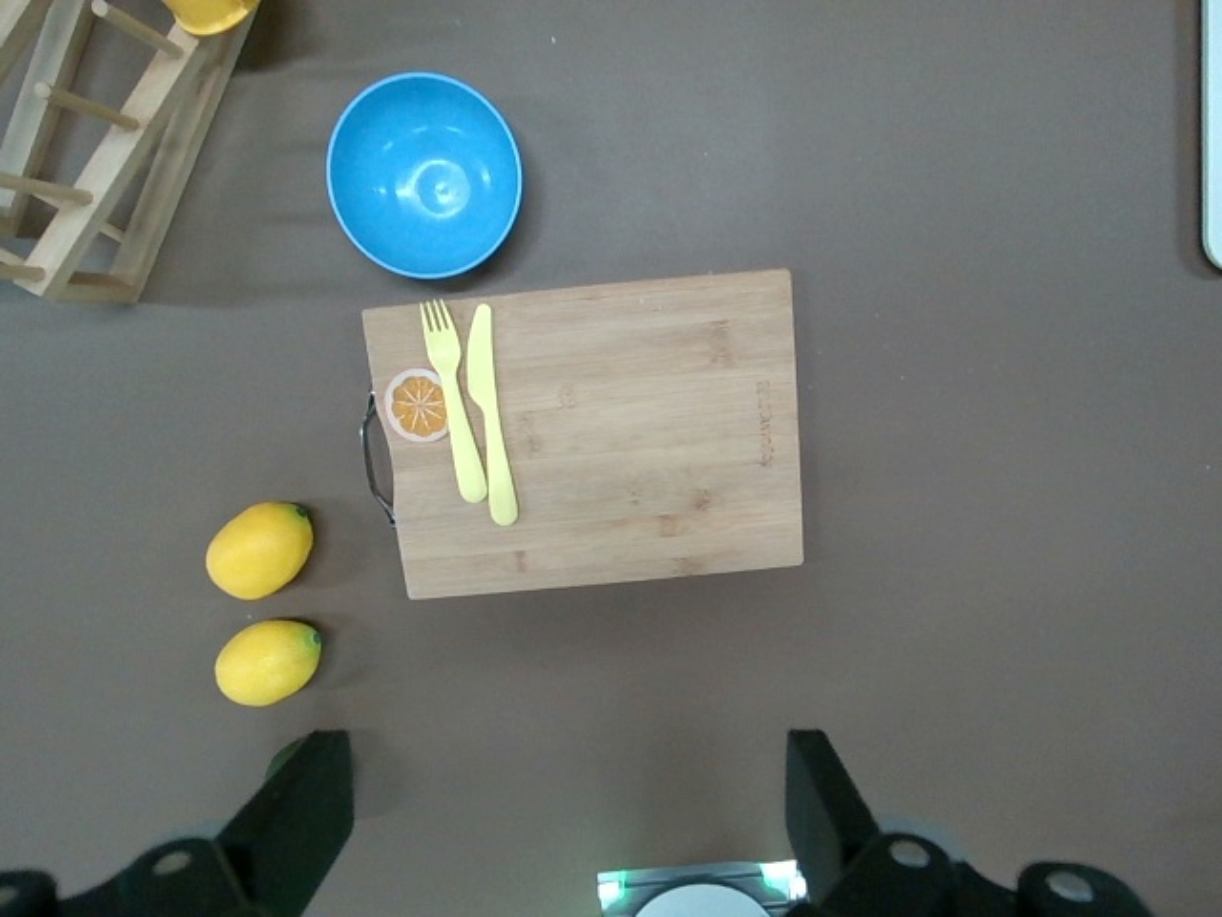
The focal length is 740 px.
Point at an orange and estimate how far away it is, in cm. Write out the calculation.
Pixel: (413, 392)
Edge pixels: (415, 369), (415, 440)
Apparent size = 440 − 369 = 71 px
Physical size ≈ 5.5 cm
Depth = focal length × physical size / apparent size = 740 × 5.5 / 71 = 57.3 cm
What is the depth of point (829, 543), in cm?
61.9
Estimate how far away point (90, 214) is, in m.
0.483
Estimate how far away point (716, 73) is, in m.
0.546
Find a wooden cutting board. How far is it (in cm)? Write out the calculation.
Pixel: (652, 390)
Edge pixels: (391, 452), (796, 417)
Apparent size = √((796 − 391)² + (452 − 417)²) = 407 px
Physical size ≈ 32.1 cm
Depth = focal length × physical size / apparent size = 740 × 32.1 / 407 = 58.4 cm
